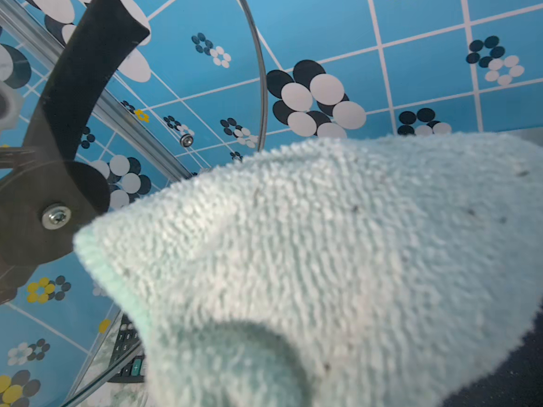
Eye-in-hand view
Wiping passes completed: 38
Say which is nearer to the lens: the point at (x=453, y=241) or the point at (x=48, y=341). the point at (x=453, y=241)
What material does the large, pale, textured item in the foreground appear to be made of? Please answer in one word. Fabric
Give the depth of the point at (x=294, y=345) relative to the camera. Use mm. 59 mm
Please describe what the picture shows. A pale, textured cloth fills much of the foreground, with a dark gripper part at the left and a blue tiled surface decorated with flower and dot patterns behind it.
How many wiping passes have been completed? 38 wiping passes
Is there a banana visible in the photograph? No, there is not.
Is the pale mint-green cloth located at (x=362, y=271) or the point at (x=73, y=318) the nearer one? the pale mint-green cloth located at (x=362, y=271)
